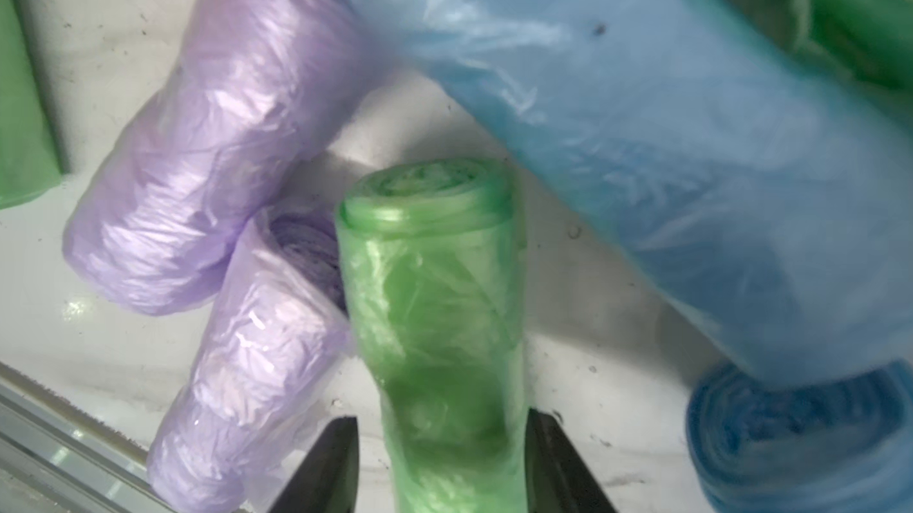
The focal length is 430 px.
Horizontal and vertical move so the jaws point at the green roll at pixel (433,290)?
Left 0.00m; up 0.04m
